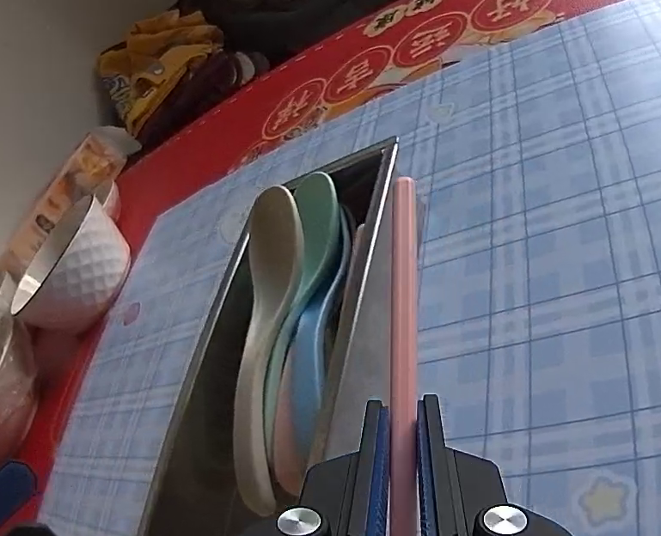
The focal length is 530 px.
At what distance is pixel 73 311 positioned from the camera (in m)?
0.461

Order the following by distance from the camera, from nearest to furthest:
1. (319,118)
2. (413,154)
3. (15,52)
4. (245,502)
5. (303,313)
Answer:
(245,502), (303,313), (413,154), (319,118), (15,52)

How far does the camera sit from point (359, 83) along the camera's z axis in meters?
0.423

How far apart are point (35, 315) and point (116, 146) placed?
1.512ft

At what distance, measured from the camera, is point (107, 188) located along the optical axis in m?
0.656

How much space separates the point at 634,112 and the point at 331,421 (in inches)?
7.59

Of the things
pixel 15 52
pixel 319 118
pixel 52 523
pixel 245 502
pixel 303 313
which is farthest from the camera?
pixel 15 52

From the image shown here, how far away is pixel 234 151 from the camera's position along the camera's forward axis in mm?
512

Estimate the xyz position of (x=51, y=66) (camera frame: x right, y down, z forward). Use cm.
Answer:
(-57.6, -40.7, 91.5)

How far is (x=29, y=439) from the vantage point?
0.455 m

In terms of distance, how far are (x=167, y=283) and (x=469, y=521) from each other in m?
0.381

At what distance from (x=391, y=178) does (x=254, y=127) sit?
1.066 ft

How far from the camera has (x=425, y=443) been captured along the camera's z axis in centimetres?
10.0

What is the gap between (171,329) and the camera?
369 mm

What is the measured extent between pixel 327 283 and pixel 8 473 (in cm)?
16.9

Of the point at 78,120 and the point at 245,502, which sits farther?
the point at 78,120

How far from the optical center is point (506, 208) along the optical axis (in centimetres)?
22.9

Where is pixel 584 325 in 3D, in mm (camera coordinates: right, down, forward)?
(88, 20, 169)

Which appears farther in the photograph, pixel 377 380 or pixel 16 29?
pixel 16 29

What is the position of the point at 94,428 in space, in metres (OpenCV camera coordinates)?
(-0.184, 0.119, 0.366)

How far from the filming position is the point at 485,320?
0.199 metres

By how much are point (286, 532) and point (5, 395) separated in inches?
18.29

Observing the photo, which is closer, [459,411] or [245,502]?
[459,411]
